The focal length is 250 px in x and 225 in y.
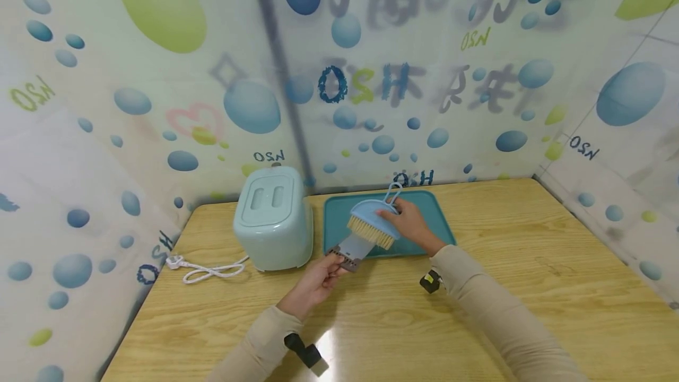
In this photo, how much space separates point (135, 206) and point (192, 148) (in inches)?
7.49

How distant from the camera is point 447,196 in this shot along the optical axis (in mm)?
701

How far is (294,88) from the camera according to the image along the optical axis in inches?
20.56

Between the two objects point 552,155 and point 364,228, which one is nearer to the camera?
point 364,228

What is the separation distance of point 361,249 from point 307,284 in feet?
0.45

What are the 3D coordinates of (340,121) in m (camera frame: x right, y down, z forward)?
(-0.010, -0.185, 0.610)

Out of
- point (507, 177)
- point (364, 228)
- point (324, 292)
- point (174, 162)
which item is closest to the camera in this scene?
point (324, 292)

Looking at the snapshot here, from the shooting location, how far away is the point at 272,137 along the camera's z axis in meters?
0.60

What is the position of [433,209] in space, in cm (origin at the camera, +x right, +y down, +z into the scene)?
(22.4, 5.3, 64.0)

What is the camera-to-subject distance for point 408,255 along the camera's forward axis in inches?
21.70

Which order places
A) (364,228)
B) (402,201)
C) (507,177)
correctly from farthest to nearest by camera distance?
(507,177), (364,228), (402,201)

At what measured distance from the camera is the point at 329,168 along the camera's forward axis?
2.312 ft

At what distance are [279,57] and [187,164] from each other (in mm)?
388

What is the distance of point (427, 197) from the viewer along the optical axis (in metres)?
0.68

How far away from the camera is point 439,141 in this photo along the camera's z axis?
65.7 cm

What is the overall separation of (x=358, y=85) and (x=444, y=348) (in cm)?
58.2

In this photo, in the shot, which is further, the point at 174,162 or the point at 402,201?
the point at 174,162

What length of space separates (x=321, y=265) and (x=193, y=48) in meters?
0.49

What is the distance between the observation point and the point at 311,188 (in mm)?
735

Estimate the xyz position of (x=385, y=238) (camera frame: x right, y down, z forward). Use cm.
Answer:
(8.6, 11.2, 53.1)

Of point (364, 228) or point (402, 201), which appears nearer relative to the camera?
point (402, 201)

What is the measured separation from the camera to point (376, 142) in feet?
2.14

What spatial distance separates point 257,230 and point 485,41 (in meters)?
0.62
